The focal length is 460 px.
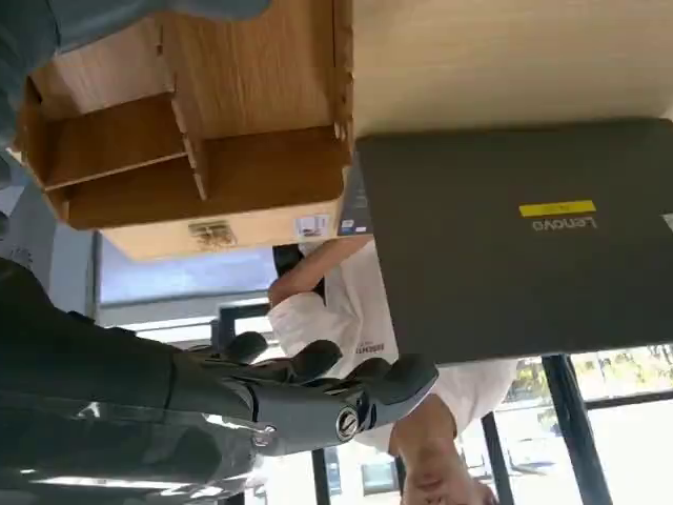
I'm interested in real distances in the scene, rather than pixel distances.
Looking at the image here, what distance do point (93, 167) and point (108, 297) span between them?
11.081 feet

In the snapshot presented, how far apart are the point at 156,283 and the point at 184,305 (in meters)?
0.49

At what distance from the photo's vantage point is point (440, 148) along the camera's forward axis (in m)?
0.47

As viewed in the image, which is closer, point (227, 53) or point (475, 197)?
point (227, 53)

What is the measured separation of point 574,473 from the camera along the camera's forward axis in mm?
3094

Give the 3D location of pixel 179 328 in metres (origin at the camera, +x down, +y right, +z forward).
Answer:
(0.632, -1.304, 3.699)

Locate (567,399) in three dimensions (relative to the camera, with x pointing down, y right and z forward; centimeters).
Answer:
(103.3, 161.8, 324.6)

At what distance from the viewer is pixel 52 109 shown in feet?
0.95

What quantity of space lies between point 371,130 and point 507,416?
3.24 meters

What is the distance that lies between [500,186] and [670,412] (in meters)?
3.81

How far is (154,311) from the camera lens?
354.8 centimetres

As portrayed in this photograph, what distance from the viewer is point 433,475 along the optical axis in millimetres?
811

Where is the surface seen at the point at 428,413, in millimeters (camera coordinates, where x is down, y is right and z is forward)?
(320, 181, 905)

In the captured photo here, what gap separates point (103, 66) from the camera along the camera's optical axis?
0.910 feet

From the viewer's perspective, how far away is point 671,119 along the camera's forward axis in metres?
0.52

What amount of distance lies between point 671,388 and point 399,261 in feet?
12.89

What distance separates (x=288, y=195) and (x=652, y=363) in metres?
4.02

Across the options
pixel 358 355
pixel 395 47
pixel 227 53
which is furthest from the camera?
pixel 358 355

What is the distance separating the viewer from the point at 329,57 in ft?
0.96

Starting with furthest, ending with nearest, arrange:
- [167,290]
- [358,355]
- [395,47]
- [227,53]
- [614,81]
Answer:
[167,290]
[358,355]
[614,81]
[395,47]
[227,53]

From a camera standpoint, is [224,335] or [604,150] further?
[224,335]

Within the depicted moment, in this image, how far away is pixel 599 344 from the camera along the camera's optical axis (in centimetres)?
36.4

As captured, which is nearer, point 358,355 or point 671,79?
point 671,79
